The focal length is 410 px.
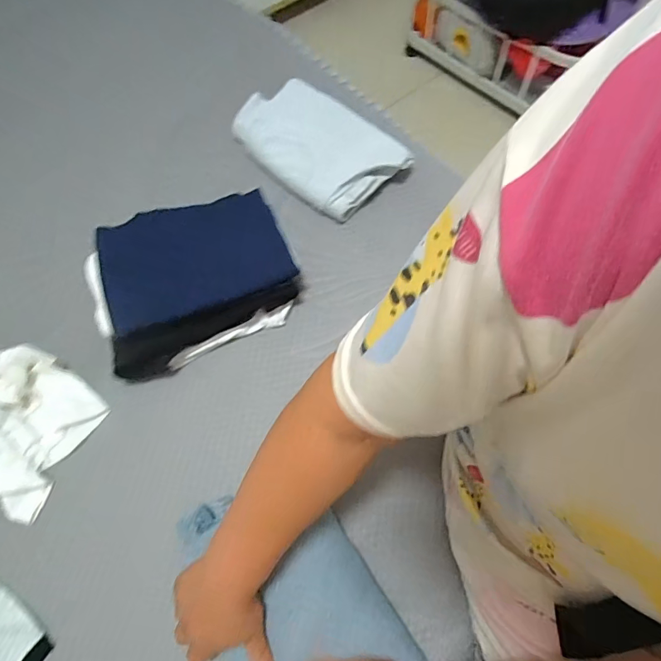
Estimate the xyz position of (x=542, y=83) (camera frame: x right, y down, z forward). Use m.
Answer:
(0.665, -0.775, 1.303)

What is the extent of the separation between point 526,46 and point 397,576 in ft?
4.534

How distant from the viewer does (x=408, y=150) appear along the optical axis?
2.222 ft

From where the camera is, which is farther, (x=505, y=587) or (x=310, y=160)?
(x=310, y=160)

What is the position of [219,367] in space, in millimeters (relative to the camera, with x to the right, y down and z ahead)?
(-183, 61, 687)

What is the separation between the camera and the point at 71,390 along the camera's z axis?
0.562 metres

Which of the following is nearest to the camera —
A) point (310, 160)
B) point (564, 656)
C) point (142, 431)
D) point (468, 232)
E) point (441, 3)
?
point (468, 232)

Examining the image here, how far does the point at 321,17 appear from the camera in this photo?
5.521 feet

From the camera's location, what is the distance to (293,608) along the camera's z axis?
0.417 meters

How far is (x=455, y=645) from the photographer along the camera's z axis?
0.448 meters

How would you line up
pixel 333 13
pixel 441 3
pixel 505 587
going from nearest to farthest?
pixel 505 587 → pixel 441 3 → pixel 333 13

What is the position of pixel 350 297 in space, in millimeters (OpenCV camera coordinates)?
(29, -49, 617)

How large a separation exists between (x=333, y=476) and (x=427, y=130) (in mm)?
1356

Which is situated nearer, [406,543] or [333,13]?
[406,543]

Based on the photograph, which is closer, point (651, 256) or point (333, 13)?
point (651, 256)

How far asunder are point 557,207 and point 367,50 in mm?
1934

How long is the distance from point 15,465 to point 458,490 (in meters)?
0.535

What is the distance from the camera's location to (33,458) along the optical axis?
0.527m

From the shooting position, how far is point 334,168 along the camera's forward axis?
68.0cm

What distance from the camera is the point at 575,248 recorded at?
0.136 m

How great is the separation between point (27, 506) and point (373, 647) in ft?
1.441

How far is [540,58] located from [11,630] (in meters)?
1.696

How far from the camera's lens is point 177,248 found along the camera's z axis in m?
0.586
